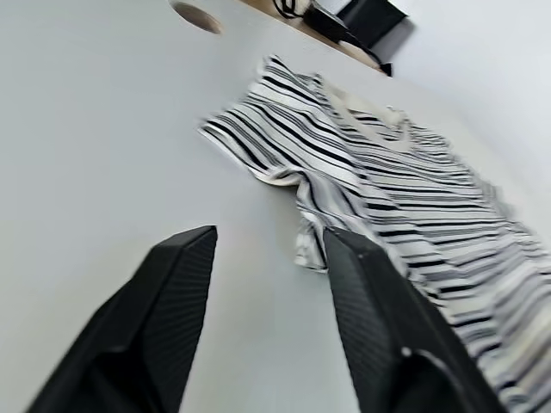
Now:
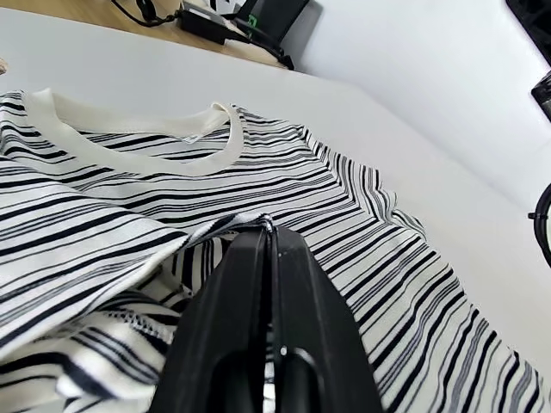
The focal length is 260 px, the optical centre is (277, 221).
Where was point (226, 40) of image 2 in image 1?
[340, 41]
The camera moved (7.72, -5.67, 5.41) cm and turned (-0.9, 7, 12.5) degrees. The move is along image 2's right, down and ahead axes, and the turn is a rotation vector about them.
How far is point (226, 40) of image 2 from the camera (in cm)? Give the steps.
In image 1: (340, 41)
Lens distortion: small
With the camera's turn undone = (340, 41) rotated by (0.9, -7, -12.5) degrees = (267, 31)
Shift in x = 267 - 226 = 41 px
Pixels from centre = 267 - 277 = -10 px
Depth = (focal length * move right - pixels from centre * move ahead) / shift = (260 * 7.72 - (-10) * 5.41) / 41 = (2007.2 - (-54.1)) / 41 = 2061.3 / 41 = 50.3 cm
